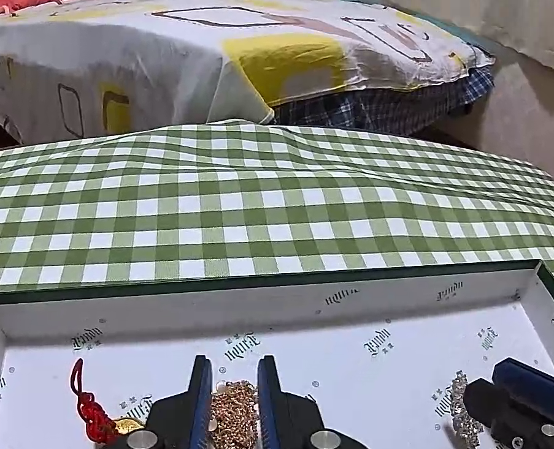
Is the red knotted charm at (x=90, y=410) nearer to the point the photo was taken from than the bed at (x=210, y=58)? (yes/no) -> yes
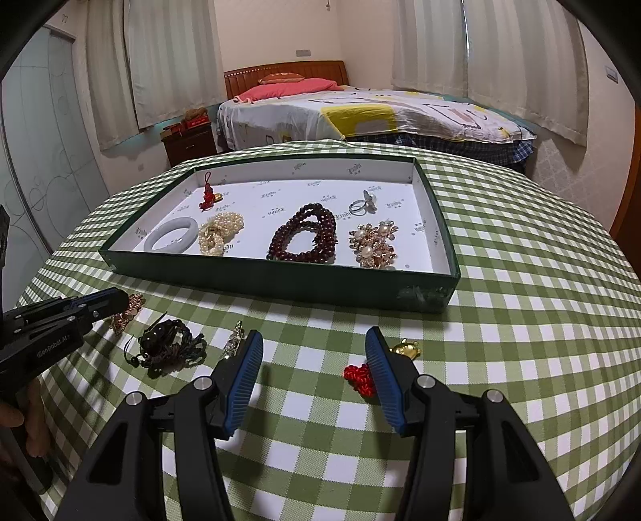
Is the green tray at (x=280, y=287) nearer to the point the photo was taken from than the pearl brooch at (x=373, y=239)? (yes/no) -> yes
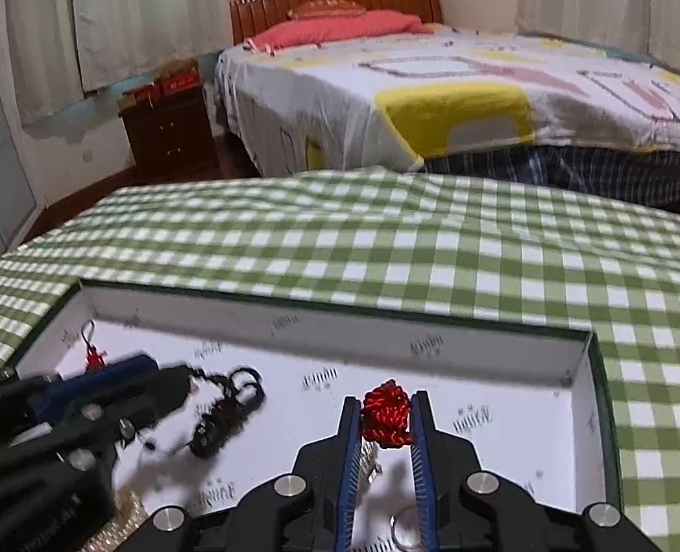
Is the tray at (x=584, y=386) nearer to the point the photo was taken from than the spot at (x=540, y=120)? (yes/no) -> yes
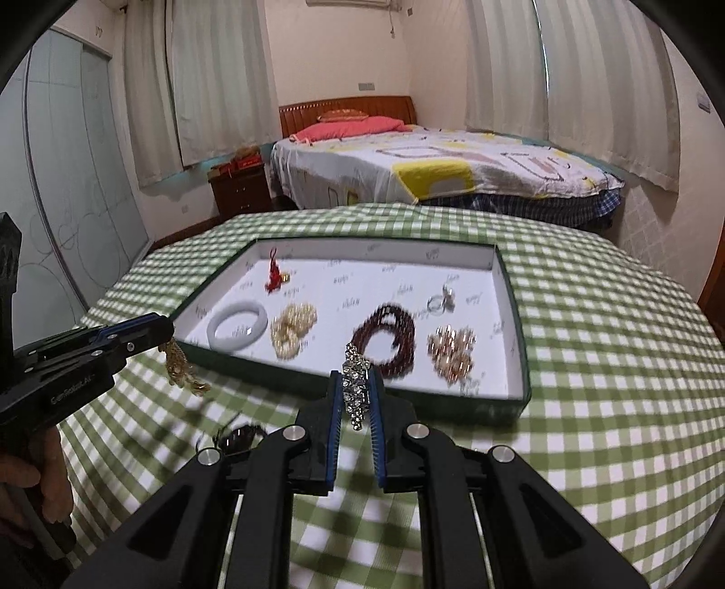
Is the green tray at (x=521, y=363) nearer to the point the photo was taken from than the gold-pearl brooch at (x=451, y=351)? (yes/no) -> yes
